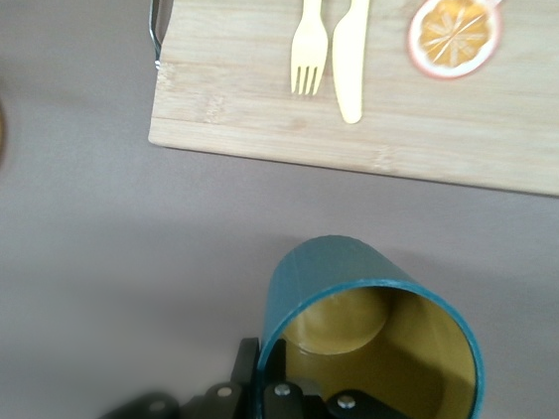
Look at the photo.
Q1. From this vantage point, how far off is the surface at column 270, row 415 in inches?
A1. The depth is 4.0 inches.

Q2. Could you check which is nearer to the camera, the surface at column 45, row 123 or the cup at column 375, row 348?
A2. The closer one is the cup at column 375, row 348.

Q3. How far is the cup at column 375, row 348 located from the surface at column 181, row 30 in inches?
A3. About 10.8 inches.

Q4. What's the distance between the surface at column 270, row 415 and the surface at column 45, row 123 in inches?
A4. Straight line: 13.9 inches.

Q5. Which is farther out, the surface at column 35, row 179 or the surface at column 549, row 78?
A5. The surface at column 35, row 179 is deeper.

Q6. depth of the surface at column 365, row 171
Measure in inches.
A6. I'd estimate 11.0 inches.

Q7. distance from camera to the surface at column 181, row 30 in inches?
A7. That's 12.2 inches.

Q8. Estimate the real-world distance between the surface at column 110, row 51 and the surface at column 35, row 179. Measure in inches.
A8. Just about 5.3 inches.

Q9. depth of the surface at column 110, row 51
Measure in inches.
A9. Approximately 13.4 inches.

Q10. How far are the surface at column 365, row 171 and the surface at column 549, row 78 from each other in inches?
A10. Somewhere around 5.3 inches.

